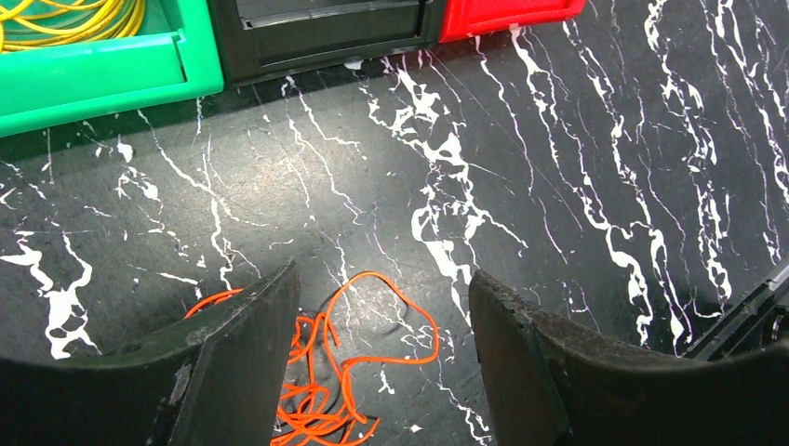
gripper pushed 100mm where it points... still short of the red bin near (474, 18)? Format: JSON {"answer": true}
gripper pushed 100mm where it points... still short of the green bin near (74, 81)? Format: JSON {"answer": false}
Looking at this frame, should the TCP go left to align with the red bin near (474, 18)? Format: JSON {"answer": false}
